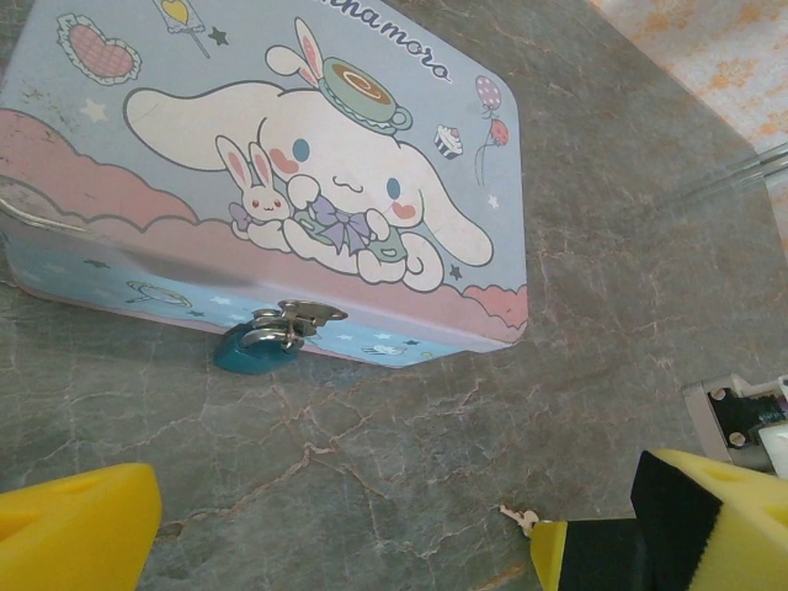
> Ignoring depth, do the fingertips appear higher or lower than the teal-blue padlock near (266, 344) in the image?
Lower.
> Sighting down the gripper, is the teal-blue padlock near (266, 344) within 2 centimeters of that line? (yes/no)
No.
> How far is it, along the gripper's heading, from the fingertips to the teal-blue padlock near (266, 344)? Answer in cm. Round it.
8
